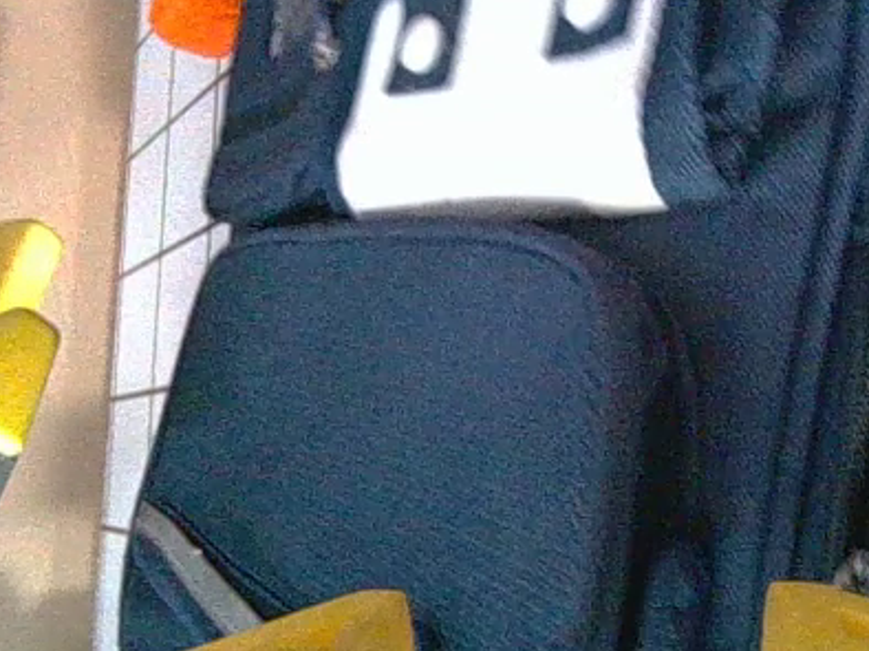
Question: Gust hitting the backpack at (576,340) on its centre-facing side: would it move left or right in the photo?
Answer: right

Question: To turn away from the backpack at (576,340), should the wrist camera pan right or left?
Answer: left

